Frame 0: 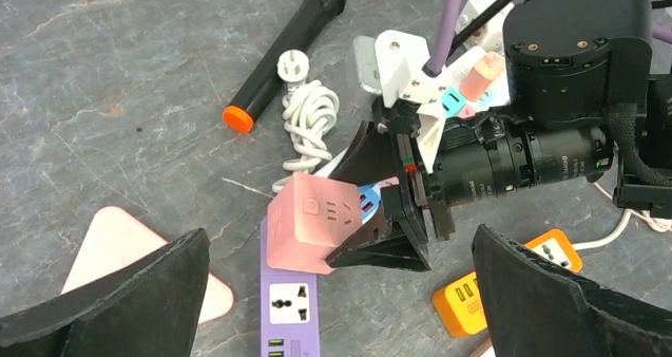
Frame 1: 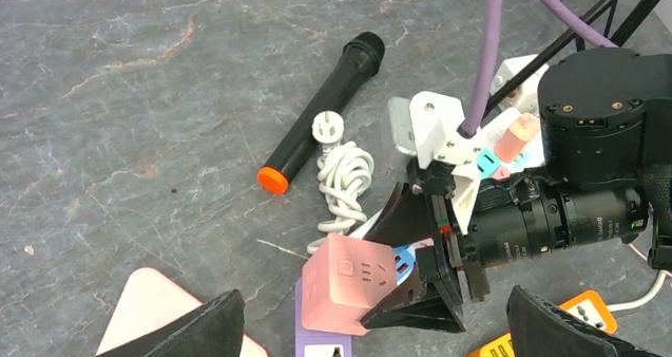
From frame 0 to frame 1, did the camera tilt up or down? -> up
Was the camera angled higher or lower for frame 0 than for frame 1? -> lower
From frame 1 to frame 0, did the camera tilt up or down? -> down
